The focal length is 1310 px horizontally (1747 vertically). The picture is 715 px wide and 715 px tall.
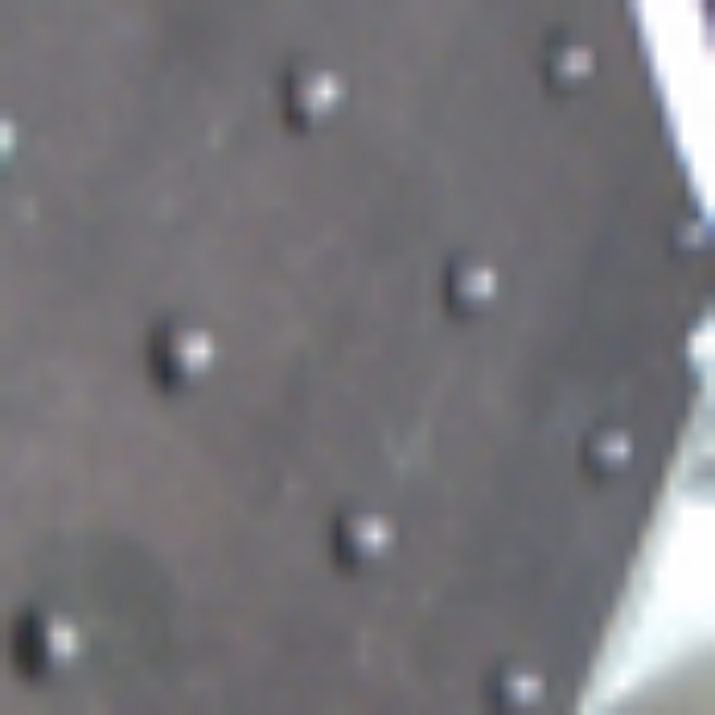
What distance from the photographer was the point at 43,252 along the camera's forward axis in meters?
0.125

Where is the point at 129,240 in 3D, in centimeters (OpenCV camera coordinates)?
(-2.3, -0.9, 12.9)

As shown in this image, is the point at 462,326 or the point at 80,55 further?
the point at 462,326

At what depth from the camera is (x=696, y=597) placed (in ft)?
0.515

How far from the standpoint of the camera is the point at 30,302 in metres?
0.124

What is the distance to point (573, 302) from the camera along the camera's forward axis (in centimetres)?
15.7

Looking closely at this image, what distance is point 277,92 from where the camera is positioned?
0.453 ft

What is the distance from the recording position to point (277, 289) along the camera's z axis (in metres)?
0.138

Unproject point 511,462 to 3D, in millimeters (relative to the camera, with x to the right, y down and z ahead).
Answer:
(18, 9, 152)

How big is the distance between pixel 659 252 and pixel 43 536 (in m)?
0.083

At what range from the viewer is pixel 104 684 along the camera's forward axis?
0.127 m

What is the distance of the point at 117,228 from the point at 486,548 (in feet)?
0.169

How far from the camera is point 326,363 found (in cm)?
14.1

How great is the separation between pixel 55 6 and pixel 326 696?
61 mm

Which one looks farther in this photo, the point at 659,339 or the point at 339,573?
the point at 659,339

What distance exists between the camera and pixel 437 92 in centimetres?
14.8

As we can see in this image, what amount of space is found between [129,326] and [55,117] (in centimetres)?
1.7

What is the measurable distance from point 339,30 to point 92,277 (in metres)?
0.035

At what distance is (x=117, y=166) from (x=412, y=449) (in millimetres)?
41

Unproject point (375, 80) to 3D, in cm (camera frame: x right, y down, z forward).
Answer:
(0.2, -2.3, 14.4)
